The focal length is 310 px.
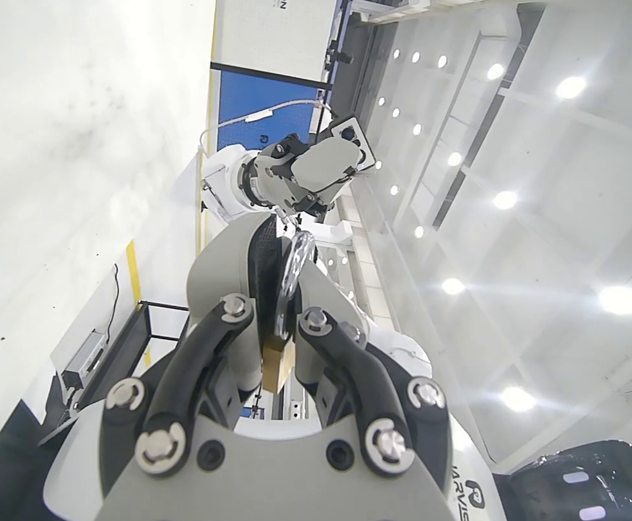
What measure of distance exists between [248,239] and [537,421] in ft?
20.297

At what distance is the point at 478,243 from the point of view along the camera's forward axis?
5.459 metres

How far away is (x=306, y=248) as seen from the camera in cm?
12.4

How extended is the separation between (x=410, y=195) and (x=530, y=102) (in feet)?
8.324

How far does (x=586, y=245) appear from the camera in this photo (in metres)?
4.335

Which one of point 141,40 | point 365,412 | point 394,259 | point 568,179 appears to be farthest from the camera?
point 394,259

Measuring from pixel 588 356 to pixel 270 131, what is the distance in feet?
17.564

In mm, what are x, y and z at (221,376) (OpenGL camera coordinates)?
(-26, -32, -83)

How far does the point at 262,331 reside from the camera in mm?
117

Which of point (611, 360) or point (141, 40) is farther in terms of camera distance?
point (611, 360)

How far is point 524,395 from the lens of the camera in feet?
15.992

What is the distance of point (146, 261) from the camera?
2.220 metres

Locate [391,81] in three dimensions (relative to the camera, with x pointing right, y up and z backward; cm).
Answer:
(186.9, 442.4, -750.2)

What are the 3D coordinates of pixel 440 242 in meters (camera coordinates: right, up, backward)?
(2.321, 0.341, -5.977)

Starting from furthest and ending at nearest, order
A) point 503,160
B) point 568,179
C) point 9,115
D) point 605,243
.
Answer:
point 503,160 → point 568,179 → point 605,243 → point 9,115

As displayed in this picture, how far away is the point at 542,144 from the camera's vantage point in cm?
476.7

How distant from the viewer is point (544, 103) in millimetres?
4723

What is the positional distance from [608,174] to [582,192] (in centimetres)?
36.4

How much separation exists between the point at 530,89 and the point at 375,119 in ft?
12.133

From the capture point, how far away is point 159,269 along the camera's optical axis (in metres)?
2.565

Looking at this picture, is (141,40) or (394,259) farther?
(394,259)

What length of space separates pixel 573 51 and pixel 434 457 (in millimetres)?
6440

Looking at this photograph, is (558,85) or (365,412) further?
(558,85)
